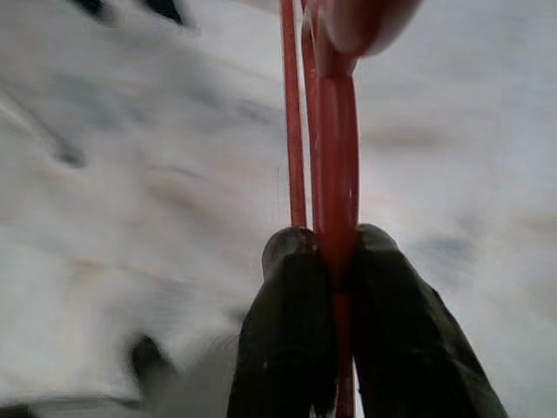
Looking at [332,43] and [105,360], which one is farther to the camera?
[105,360]

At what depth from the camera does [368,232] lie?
0.271 ft

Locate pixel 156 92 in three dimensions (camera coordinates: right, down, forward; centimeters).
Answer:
(-26.8, -25.4, 77.1)

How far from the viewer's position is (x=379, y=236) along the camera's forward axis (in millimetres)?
80

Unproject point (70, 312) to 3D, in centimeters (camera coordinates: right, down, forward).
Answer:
(-40.2, 20.3, 67.7)

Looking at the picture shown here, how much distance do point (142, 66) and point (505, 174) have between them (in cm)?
79.0

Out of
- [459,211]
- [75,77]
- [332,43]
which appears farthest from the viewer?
[75,77]

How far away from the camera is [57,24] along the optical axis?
0.85 m

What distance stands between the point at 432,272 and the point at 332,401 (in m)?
0.64

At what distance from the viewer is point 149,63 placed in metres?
0.79

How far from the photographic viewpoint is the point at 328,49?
2.67 inches

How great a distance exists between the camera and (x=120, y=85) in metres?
0.80

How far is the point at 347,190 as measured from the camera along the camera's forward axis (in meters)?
0.07

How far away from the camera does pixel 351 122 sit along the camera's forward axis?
7.3cm

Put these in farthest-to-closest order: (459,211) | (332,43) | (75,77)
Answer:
(75,77) → (459,211) → (332,43)

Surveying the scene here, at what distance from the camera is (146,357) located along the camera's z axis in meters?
0.65

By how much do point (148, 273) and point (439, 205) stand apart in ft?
1.83

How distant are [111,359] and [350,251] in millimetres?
723

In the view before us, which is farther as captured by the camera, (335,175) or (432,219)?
(432,219)

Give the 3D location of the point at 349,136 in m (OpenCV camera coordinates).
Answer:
(0.015, -0.015, 0.073)

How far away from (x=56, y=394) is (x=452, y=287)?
0.77 metres

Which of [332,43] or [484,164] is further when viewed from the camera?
[484,164]
